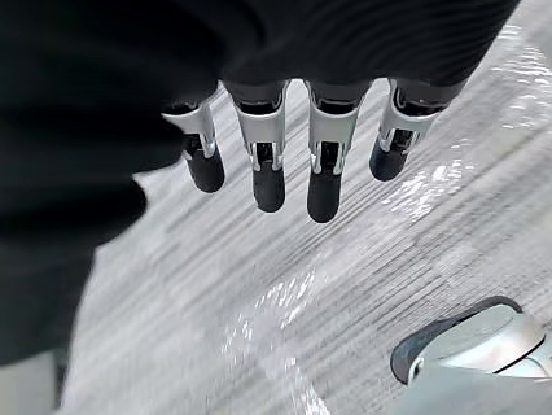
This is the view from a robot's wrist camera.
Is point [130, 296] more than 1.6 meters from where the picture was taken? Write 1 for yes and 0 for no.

0

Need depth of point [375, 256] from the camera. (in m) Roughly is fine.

0.55 meters.

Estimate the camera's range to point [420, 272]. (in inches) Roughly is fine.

21 inches.

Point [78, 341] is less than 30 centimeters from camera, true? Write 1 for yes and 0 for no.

0

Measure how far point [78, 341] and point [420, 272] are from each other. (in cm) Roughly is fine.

61 centimeters.

